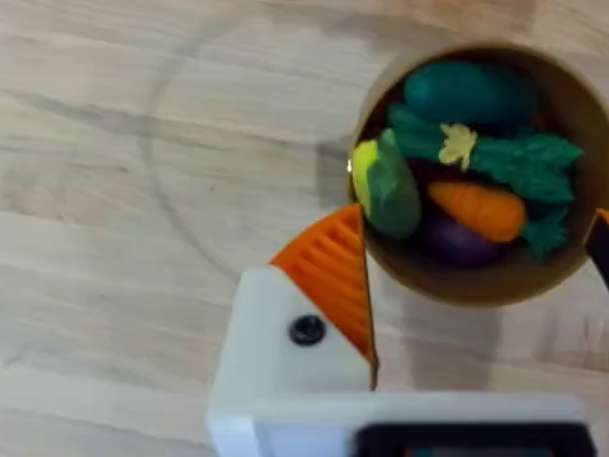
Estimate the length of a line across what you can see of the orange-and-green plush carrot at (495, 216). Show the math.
Physical size ≈ 7.8 cm
Edge pixels: (428, 196), (564, 238)
Size in the image = sqrt((564 - 428)^2 + (238 - 196)^2) = 142 px
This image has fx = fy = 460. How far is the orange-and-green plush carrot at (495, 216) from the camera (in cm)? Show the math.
Distance from the camera = focal length * physical size / size in the image = 460 * 7.8 / 142 = 25.3 cm
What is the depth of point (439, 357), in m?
0.361
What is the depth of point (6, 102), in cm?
35.0
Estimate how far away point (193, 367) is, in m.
0.372
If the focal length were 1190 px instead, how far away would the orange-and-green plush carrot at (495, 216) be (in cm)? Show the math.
Distance from the camera = focal length * physical size / size in the image = 1190 * 7.8 / 142 = 65.4 cm
